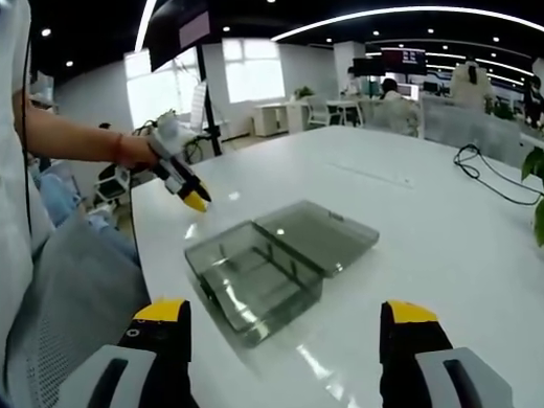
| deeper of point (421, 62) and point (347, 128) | point (421, 62) |
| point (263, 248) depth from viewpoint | 33.5cm |
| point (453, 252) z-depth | 25.4cm |
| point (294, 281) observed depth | 27.5cm |
